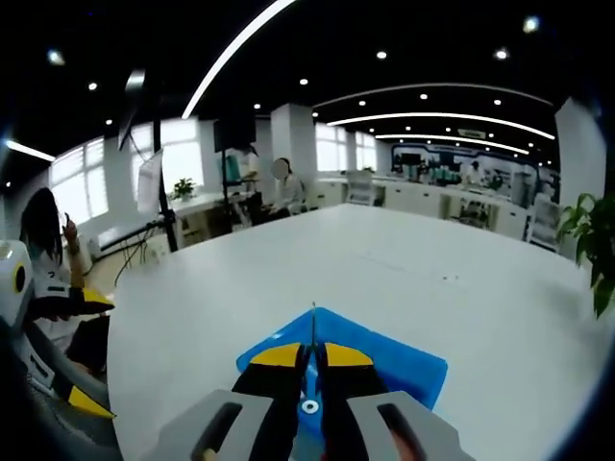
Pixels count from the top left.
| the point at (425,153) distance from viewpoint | 472 cm. |
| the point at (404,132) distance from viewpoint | 489 cm. |
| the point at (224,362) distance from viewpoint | 21 cm. |
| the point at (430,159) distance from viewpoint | 455 cm. |
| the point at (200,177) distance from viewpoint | 374 cm. |
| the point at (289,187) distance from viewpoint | 219 cm. |
